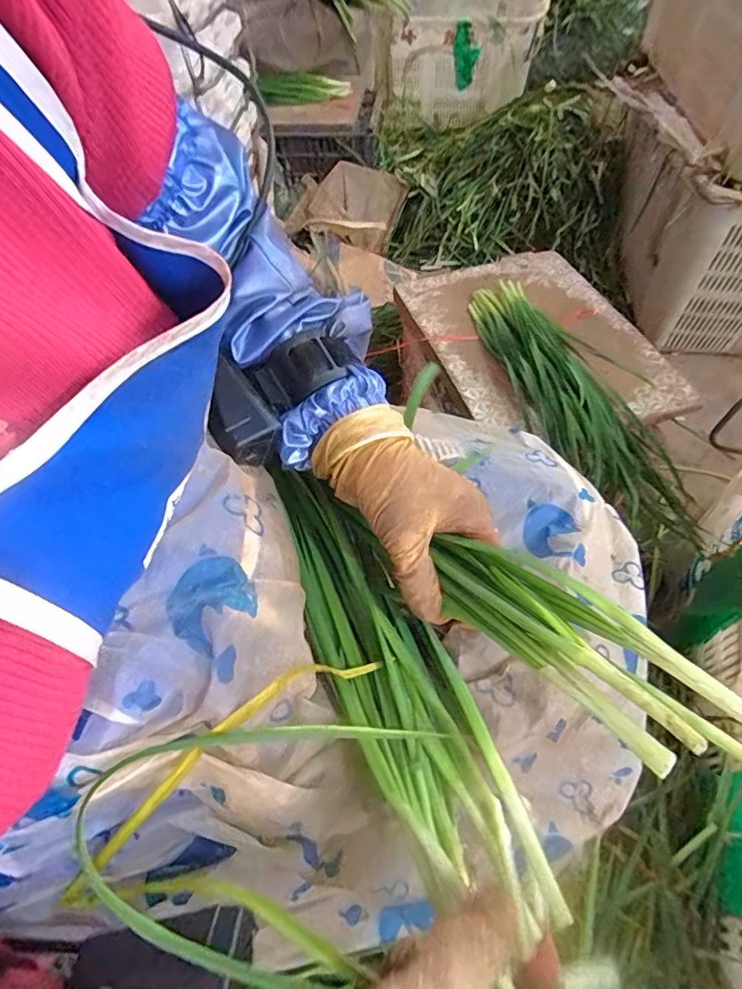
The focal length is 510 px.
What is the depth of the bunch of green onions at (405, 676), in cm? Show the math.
Opposite edges: (289, 470), (527, 945)
Real size ≈ 31.2 cm
Apparent size = √((527 - 289)² + (945 - 470)²) = 531 px
Distance from the camera = focal length × real size / apparent size = 510 × 31.2 / 531 = 30.0 cm
